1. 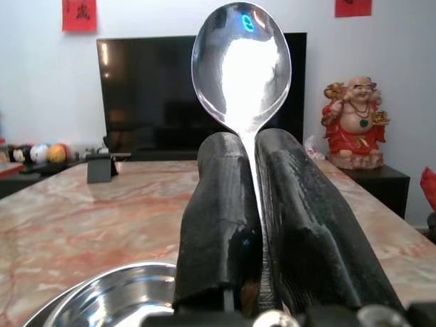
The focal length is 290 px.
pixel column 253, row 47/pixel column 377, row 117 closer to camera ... pixel column 253, row 47
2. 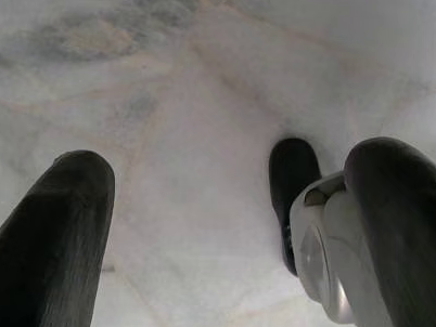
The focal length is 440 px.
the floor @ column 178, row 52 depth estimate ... 62.1 cm
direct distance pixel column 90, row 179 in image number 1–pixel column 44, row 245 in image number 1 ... 34.7 cm
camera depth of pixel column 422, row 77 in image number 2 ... 60.5 cm
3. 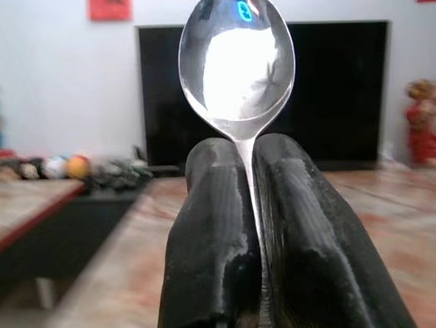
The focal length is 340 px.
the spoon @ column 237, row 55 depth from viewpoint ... 11.2 cm
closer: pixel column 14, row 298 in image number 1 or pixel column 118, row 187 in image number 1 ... pixel column 14, row 298 in image number 1
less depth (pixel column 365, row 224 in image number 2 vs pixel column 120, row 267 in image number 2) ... pixel column 365, row 224 in image number 2
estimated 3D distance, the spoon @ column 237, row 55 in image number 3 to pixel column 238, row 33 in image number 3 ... 0.8 cm
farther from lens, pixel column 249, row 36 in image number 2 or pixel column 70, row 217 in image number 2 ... pixel column 249, row 36 in image number 2
